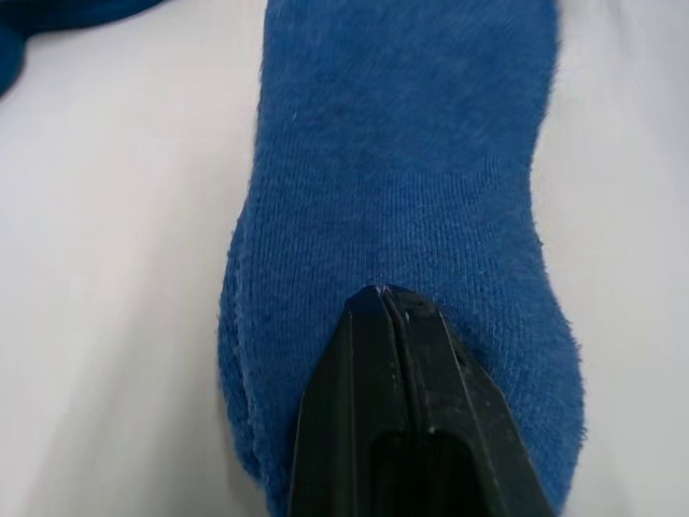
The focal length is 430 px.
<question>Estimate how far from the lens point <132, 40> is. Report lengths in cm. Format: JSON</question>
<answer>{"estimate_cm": 19.1}</answer>
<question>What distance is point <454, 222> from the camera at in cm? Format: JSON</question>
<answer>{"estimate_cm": 10.8}</answer>
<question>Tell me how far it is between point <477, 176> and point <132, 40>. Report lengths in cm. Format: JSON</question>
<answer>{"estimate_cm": 16.9}</answer>
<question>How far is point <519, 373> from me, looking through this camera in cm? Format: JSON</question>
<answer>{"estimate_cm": 8.4}</answer>
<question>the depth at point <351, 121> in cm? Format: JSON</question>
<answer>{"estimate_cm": 11.1}</answer>
